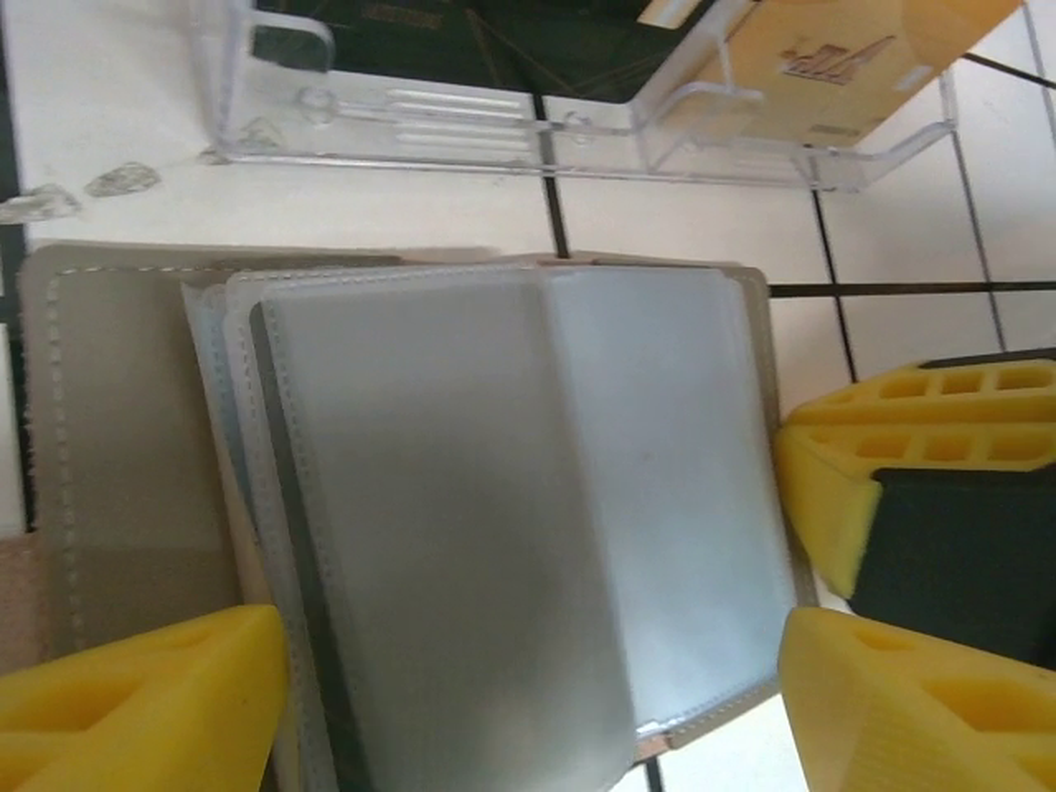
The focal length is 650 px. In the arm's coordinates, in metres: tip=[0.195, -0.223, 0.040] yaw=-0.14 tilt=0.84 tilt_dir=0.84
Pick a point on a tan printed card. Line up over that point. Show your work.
Tan printed card: at (825, 66)
Spot straight below the gripper: (466, 620)
Gap right in the picture: about 0.088 m
Gap up in the picture: about 0.131 m
Picture right, in the arm's axes = (cos(yaw), sin(yaw)) = (cos(-0.14), sin(-0.14)) = (0.990, -0.140)
Picture up, in the arm's axes = (-sin(yaw), cos(yaw)) = (0.140, 0.990)
Move = gap right * picture right + gap up * picture up = 0.088 * (0.990, -0.140) + 0.131 * (0.140, 0.990) = (0.105, 0.117) m
New position = tip + move = (0.195, -0.223) + (0.105, 0.117) = (0.300, -0.106) m
Length of the move = sqrt(0.105^2 + 0.117^2) = 0.157 m
Lined up to begin with (within 0.02 m)? 0.157 >= 0.02, so no
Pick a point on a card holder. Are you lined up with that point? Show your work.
Card holder: at (495, 512)
Spot straight below the gripper: (466, 620)
Gap right in the picture: about 0.006 m
Gap up in the picture: about 0.018 m
Picture right, in the arm's axes = (cos(yaw), sin(yaw)) = (cos(-0.14), sin(-0.14)) = (0.990, -0.140)
Picture up, in the arm's axes = (-sin(yaw), cos(yaw)) = (0.140, 0.990)
Move = gap right * picture right + gap up * picture up = 0.006 * (0.990, -0.140) + 0.018 * (0.140, 0.990) = (0.008, 0.017) m
New position = tip + move = (0.195, -0.223) + (0.008, 0.017) = (0.203, -0.206) m
Length of the move = sqrt(0.008^2 + 0.017^2) = 0.019 m
Lined up (within 0.02 m)? 0.019 < 0.02, so yes
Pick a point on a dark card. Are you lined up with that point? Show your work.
Dark card: at (413, 33)
Spot straight below the gripper: (466, 620)
Gap right in the picture: about -0.017 m
Gap up in the picture: about 0.105 m
Picture right, in the arm's axes = (cos(yaw), sin(yaw)) = (cos(-0.14), sin(-0.14)) = (0.990, -0.140)
Picture up, in the arm's axes = (-sin(yaw), cos(yaw)) = (0.140, 0.990)
Move = gap right * picture right + gap up * picture up = -0.017 * (0.990, -0.140) + 0.105 * (0.140, 0.990) = (-0.002, 0.106) m
New position = tip + move = (0.195, -0.223) + (-0.002, 0.106) = (0.193, -0.117) m
Length of the move = sqrt((-0.002)^2 + 0.106^2) = 0.106 m
Lined up (within 0.02 m)? 0.106 >= 0.02, so no
